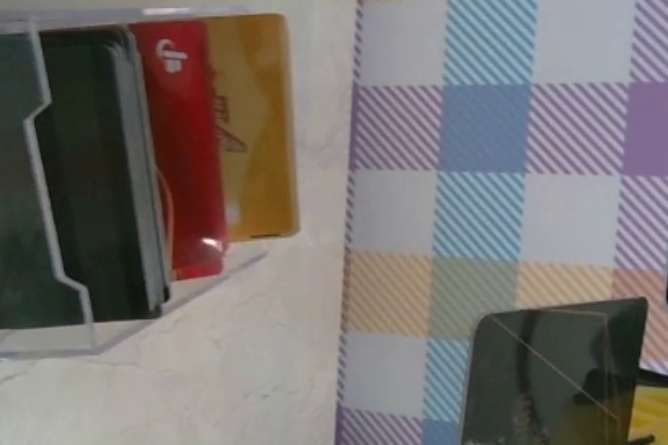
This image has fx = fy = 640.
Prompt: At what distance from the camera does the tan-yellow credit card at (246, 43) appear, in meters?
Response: 0.227 m

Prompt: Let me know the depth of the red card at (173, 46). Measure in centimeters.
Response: 20.9 cm

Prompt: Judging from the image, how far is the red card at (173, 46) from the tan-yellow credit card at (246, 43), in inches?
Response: 1.2 in

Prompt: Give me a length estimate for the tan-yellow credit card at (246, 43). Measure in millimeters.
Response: 84 mm

